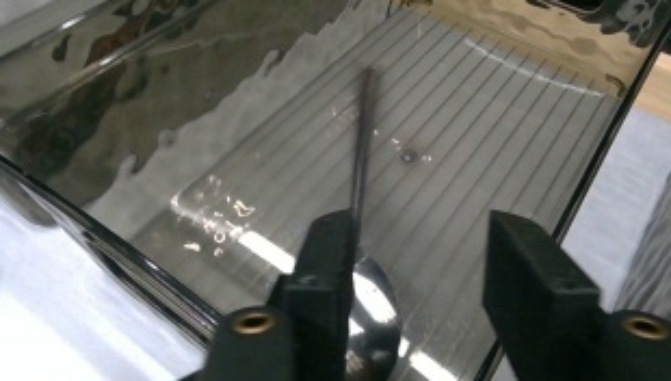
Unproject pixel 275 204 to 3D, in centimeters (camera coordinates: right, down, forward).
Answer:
(-2.7, 0.7, 22.1)

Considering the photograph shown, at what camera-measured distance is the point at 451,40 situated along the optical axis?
29.3 centimetres

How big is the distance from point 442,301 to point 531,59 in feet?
0.57

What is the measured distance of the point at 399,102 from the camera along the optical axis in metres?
0.26

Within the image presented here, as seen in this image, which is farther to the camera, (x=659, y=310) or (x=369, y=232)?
(x=369, y=232)

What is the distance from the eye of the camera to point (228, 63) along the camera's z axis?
21.2 cm

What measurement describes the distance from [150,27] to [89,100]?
0.170 ft

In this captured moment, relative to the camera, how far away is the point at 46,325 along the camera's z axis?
19.0 cm

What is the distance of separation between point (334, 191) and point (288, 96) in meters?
0.07

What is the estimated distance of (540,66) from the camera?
0.28 metres

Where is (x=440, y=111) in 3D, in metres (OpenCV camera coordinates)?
(0.058, -0.043, 0.255)

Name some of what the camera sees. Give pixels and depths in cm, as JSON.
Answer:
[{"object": "metal spoon", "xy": [362, 185], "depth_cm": 22.6}]

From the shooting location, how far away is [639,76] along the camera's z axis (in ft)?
0.52

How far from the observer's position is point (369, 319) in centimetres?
17.3

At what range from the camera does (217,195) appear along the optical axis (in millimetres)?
224

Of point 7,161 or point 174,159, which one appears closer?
point 7,161

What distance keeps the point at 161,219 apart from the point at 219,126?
1.98 inches

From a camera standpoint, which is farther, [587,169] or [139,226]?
[139,226]
